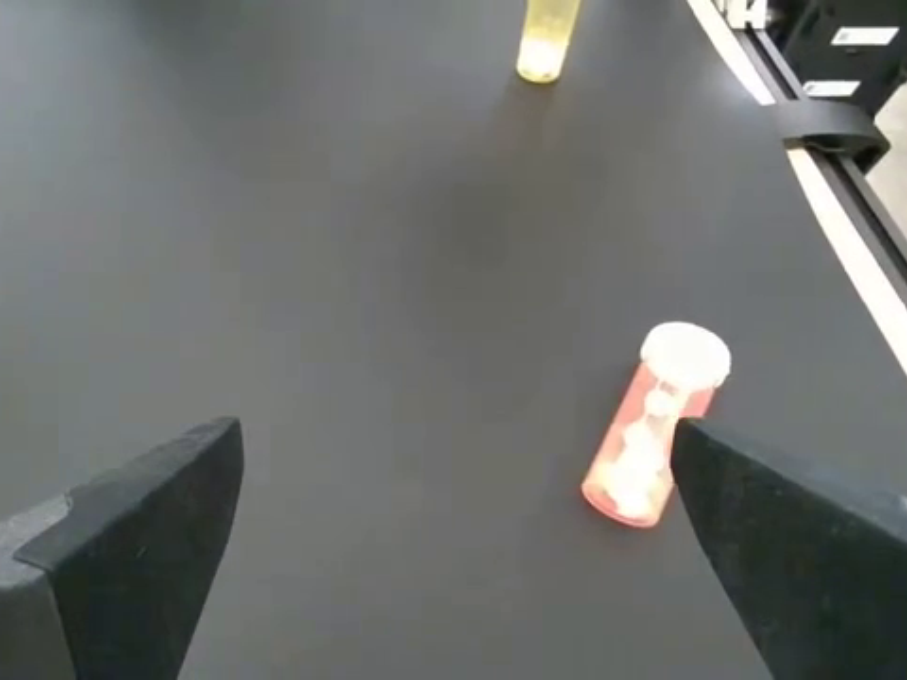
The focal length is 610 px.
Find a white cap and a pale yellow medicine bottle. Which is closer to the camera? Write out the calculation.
White cap: at (686, 356), depth: about 18.2 cm
Pale yellow medicine bottle: at (552, 48), depth: about 28.6 cm
Depths: 18.2 < 28.6
Closer to the camera: white cap
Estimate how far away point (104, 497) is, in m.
0.072
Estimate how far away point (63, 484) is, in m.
0.182
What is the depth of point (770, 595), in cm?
8.1
